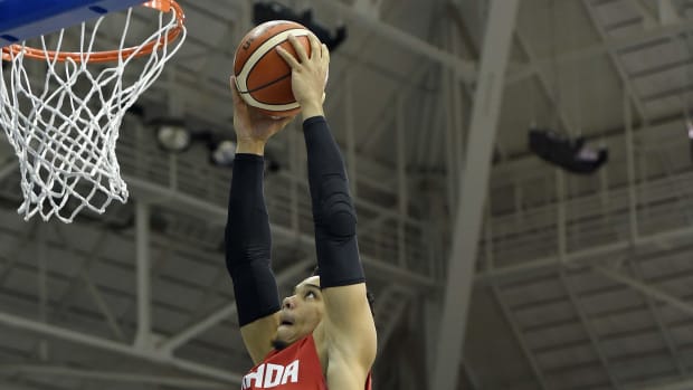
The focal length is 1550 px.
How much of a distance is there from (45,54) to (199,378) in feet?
51.4

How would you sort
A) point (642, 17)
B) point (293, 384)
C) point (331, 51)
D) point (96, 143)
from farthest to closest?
point (642, 17) > point (331, 51) > point (96, 143) > point (293, 384)

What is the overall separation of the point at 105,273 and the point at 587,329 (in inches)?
306

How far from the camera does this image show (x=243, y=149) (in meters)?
5.42

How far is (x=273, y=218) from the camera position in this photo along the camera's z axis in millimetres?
22344

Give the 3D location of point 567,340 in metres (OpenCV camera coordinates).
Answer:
(3.56, 2.34, 25.03)

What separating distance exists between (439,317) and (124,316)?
4.77 m

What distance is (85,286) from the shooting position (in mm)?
21828

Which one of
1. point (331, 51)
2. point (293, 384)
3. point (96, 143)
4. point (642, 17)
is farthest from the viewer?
point (642, 17)

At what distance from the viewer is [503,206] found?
985 inches

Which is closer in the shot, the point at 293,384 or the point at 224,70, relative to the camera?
the point at 293,384

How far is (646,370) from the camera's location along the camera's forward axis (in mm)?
24750

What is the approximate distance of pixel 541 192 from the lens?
80.8 feet

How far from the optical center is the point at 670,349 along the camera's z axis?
24.4 meters

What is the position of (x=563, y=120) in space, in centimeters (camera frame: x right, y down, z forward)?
(334, -115, 2386)

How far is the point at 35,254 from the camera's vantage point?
21.4 m

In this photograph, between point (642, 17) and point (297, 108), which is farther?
point (642, 17)

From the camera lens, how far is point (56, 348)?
880 inches

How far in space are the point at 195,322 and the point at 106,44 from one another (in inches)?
162

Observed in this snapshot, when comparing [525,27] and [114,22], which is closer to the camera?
[114,22]

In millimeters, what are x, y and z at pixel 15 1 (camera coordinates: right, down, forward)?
(-1191, -695, 5582)

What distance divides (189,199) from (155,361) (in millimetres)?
2077

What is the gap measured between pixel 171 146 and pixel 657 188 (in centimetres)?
821
